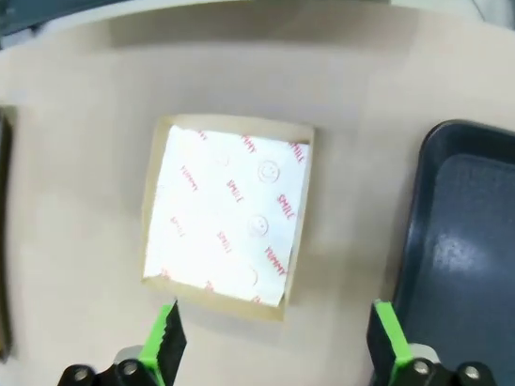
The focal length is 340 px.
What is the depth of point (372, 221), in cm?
25.0
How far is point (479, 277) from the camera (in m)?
0.224
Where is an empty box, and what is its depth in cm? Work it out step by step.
Position in the image: (226, 210)
Endpoints: (209, 306), (237, 117)
Apparent size = √((237 - 209)² + (306 - 117)²) = 191 px
Real size ≈ 15.6 cm
Depth = focal length · real size / apparent size = 340 · 15.6 / 191 = 27.8 cm
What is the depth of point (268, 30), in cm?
26.4
